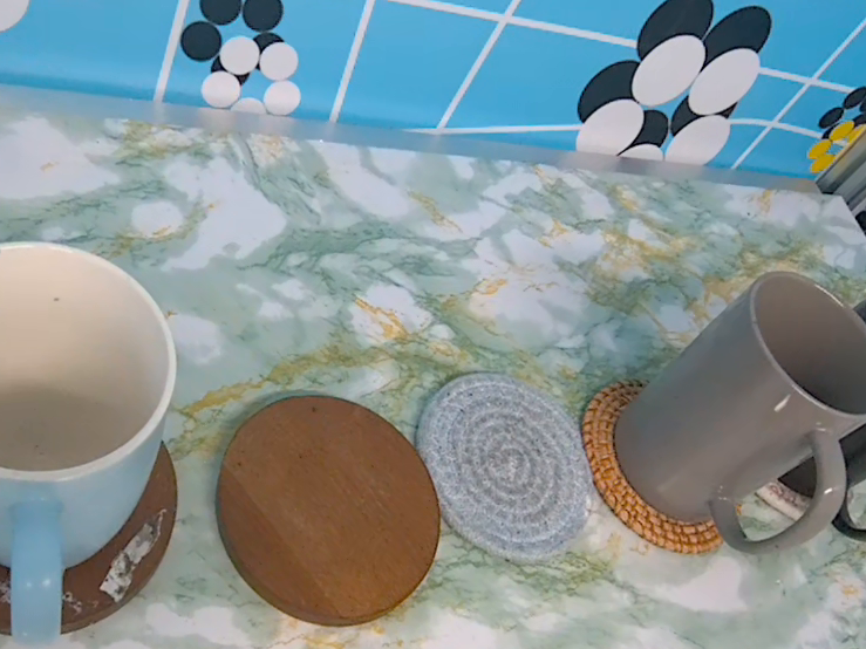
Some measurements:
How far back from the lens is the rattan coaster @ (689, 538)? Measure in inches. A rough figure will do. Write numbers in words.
Seventeen inches
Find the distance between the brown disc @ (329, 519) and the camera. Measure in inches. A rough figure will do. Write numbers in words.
Fifteen inches
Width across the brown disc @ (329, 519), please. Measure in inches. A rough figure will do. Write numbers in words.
Four inches
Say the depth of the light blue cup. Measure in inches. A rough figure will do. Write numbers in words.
Eleven inches
